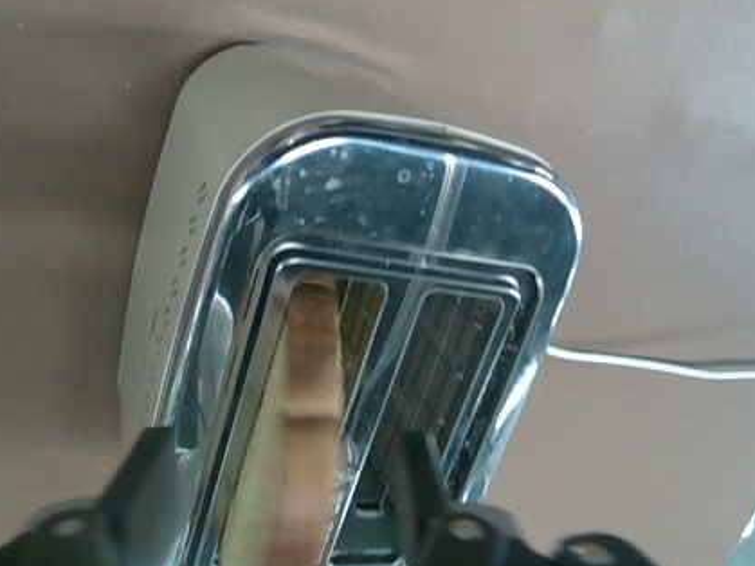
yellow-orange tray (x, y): not in the image
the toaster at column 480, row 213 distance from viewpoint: 26 centimetres
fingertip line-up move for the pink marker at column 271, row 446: no pink marker visible
